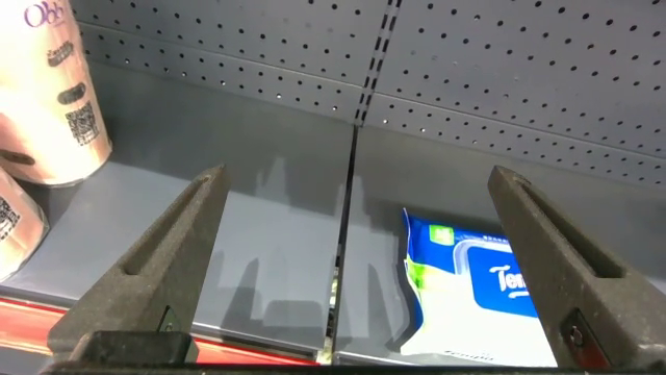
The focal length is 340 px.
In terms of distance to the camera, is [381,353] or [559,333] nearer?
[559,333]

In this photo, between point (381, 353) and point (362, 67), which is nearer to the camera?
point (381, 353)

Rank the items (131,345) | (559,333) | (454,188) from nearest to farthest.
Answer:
(131,345), (559,333), (454,188)

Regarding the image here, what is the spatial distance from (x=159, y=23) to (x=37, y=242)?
10.53 inches

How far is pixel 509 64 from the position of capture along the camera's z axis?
39.0 cm

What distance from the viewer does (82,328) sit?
6.5 cm

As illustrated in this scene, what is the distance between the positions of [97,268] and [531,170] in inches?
19.86

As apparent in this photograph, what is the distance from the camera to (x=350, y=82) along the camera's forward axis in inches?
16.77

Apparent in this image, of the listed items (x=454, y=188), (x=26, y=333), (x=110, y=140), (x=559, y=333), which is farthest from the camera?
(x=454, y=188)

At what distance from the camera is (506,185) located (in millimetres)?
116

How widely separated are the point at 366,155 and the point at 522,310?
0.763 feet

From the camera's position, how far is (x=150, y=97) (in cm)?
41.5

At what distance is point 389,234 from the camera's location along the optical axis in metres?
0.352

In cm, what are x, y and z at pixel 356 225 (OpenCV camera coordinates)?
(2.2, 3.9, 35.1)

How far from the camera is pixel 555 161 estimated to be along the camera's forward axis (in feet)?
1.575

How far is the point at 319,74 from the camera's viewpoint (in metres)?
0.422

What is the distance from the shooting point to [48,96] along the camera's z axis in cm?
25.4

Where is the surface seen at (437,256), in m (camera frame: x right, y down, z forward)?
(0.088, 0.060, 0.298)

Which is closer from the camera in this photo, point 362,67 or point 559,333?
point 559,333

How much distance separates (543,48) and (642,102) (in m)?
0.145

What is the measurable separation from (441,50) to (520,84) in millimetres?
106

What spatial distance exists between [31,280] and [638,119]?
63.5 cm

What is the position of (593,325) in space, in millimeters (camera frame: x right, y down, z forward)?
(56, 30, 74)
